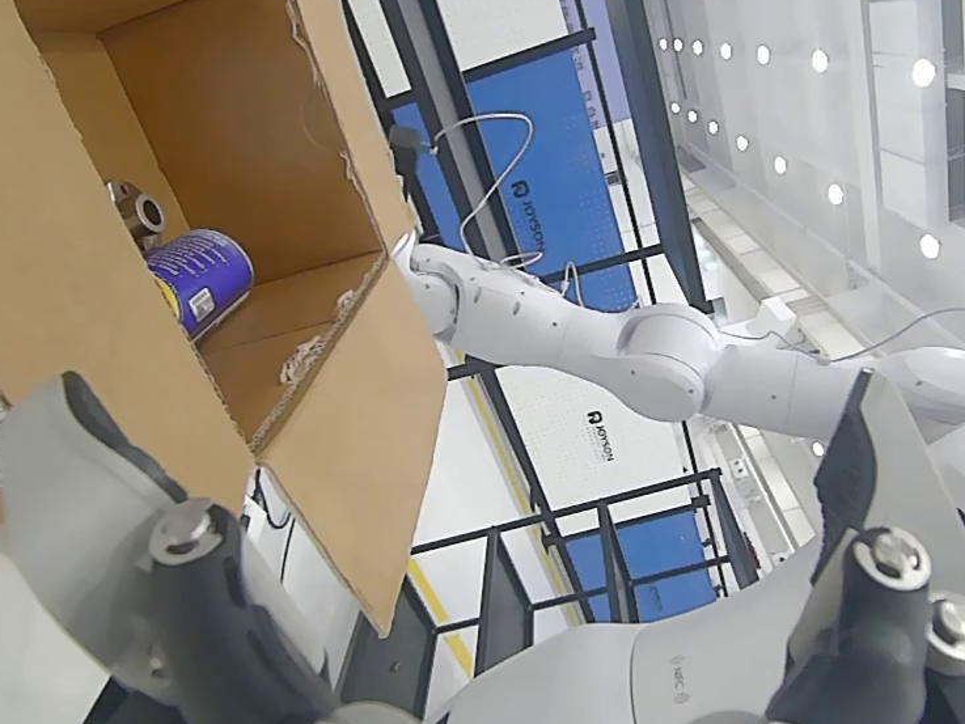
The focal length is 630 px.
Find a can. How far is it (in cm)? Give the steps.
Pixel: (200, 270)
Edge pixels: (181, 236), (228, 313)
Size in pixels = √((228 − 181)² + (313 − 236)²) = 90 px
Actual size ≈ 6.2 cm
Distance from the camera = focal length × actual size / size in pixels = 630 × 6.2 / 90 = 43.4 cm
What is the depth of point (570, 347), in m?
0.764
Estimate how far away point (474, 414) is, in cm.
346.0
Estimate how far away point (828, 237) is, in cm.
655.1
